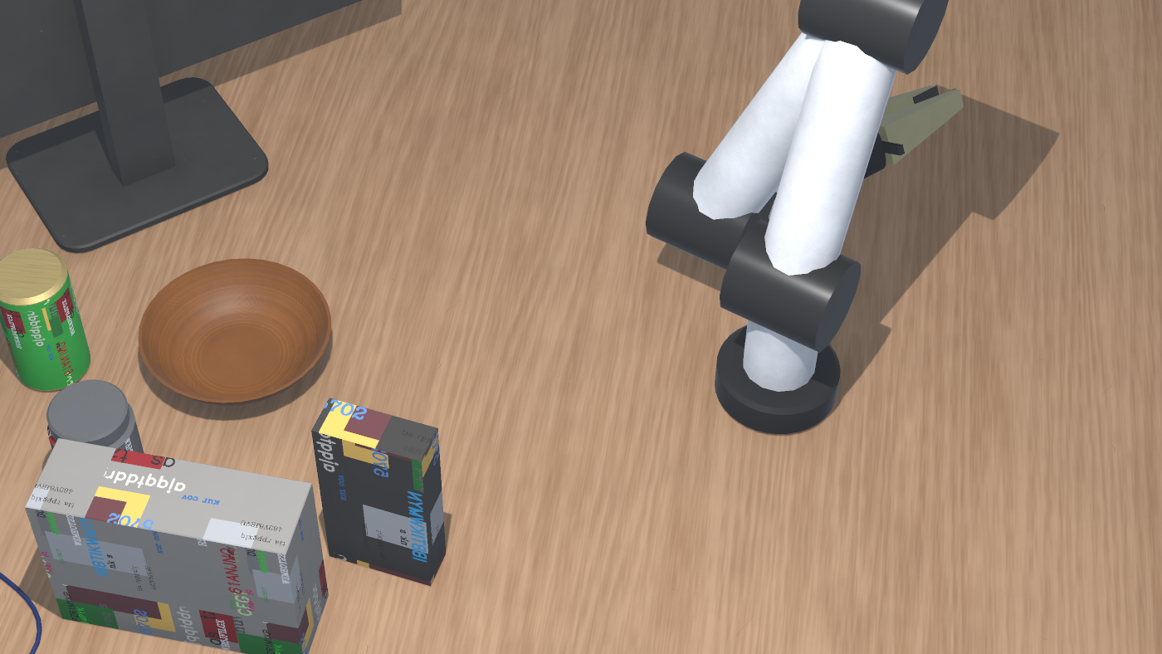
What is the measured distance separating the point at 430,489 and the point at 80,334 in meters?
0.394

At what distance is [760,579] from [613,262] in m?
0.375

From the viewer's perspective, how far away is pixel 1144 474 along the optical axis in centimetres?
167.3

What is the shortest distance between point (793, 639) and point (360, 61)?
80.2 centimetres

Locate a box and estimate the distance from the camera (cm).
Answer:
(180, 549), 144.1 cm

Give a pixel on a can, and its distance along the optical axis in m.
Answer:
(41, 319), 1.640 m

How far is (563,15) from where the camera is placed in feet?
6.768

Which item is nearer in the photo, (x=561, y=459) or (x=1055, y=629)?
(x=1055, y=629)

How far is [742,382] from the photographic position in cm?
168.8

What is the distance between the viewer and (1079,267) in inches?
72.16

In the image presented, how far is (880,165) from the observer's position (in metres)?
1.763

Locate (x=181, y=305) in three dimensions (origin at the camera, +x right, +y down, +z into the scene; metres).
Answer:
(-0.362, -0.020, 1.751)

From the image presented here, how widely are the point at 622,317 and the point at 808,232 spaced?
27.1 centimetres

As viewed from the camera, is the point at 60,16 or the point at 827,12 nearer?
the point at 827,12

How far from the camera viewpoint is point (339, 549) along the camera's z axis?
1.589 m

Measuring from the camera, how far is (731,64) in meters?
2.016

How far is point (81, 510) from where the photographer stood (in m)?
1.440

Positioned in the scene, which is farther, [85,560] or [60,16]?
[60,16]

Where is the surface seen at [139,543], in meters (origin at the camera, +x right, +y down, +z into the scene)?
(-0.331, 0.162, 1.447)
